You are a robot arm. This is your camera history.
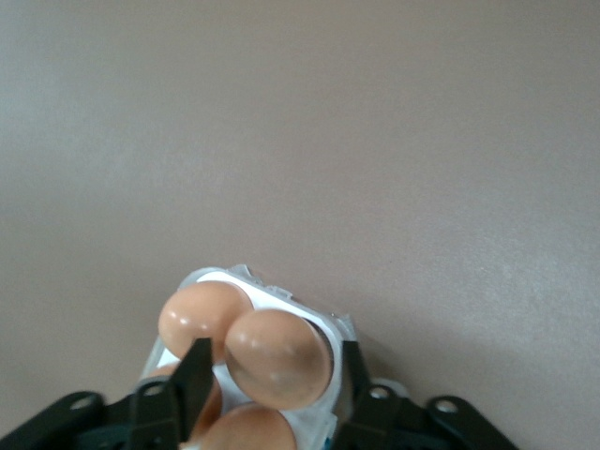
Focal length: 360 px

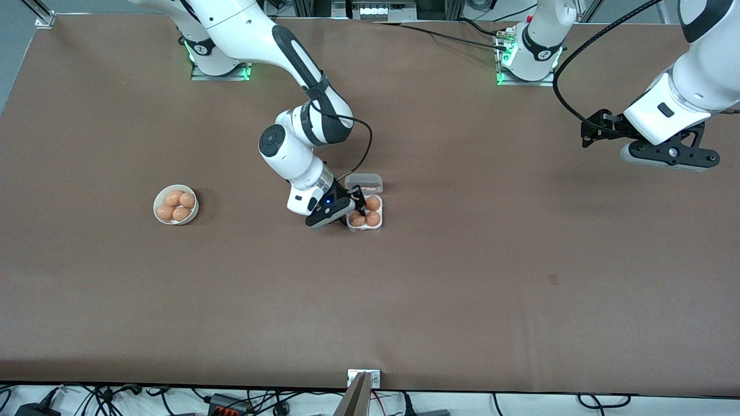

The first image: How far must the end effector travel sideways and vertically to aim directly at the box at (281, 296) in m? Right: 0.000 meters / up: 0.020 meters.
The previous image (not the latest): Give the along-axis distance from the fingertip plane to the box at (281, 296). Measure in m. 0.028 meters.
